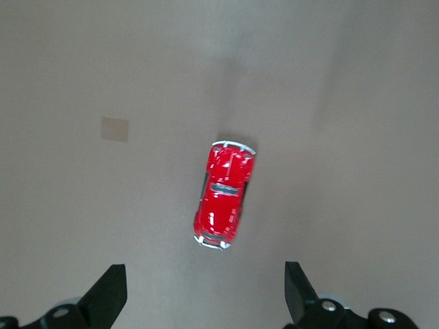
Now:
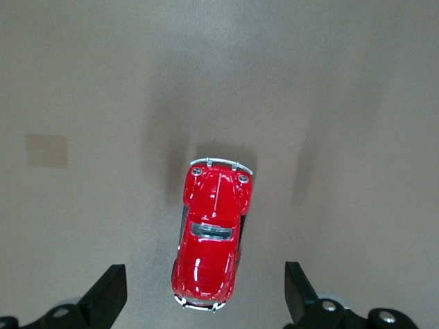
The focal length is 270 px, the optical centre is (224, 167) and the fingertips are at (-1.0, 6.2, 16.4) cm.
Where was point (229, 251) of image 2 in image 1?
[234, 203]
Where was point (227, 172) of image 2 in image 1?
[237, 151]
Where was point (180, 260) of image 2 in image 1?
[202, 209]
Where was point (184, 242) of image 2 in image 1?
[204, 197]
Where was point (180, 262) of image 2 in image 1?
[201, 210]
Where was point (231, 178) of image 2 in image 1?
[240, 155]
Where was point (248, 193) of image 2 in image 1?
[251, 167]
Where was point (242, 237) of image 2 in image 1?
[244, 199]
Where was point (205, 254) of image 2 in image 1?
[218, 204]
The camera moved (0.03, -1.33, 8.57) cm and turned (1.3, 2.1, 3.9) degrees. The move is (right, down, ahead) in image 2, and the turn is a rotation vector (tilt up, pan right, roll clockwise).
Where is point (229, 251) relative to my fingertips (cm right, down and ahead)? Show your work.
Match in image 1: (234, 203)
Lens distortion: small
Corrected for the turn = (234, 203) rotated by (-1.3, -2.1, -3.9) degrees = (227, 209)
Disparity in y = 209 - 251 = -42 px
Pixels from centre = 209 - 167 = 42 px
Depth = (focal length * move down - pixels from centre * move ahead) / disparity = (270 * (-1.33) - 42 * 8.57) / (-42) = (-359.1 - 359.94) / (-42) = -719.04 / (-42) = 17.1 cm
Right of the camera = (x - centre x) * depth / focal length = (229 - 224) * 17.1 / 270 = 0.3 cm
Down from the camera = (y - centre y) * depth / focal length = (251 - 167) * 17.1 / 270 = 5.3 cm
Offset = (right, down, depth) - fingertips = (0.3, 5.3, 17.1) - (-1.0, 6.2, 16.4) = (1.3, -0.9, 0.7) cm
Between the fingers? maybe
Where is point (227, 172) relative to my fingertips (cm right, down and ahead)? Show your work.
Match in image 1: (237, 151)
Lens distortion: small
Corrected for the turn = (237, 151) rotated by (-1.3, -2.1, -3.9) degrees = (226, 157)
Disparity in y = 157 - 172 = -15 px
Pixels from centre = 157 - 167 = -10 px
Depth = (focal length * move down - pixels from centre * move ahead) / disparity = (270 * (-1.33) - (-10) * 8.57) / (-15) = (-359.1 - (-85.7)) / (-15) = -273.4 / (-15) = 18.2 cm
Right of the camera = (x - centre x) * depth / focal length = (227 - 224) * 18.2 / 270 = 0.2 cm
Down from the camera = (y - centre y) * depth / focal length = (172 - 167) * 18.2 / 270 = 0.3 cm
Offset = (right, down, depth) - fingertips = (0.2, 0.3, 18.2) - (-1.0, 6.2, 16.4) = (1.2, -5.9, 1.8) cm
Between the fingers? no
